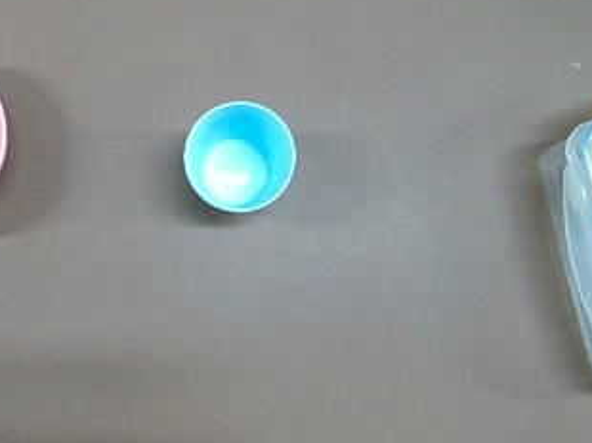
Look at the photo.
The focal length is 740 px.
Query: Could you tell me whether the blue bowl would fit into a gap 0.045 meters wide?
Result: No
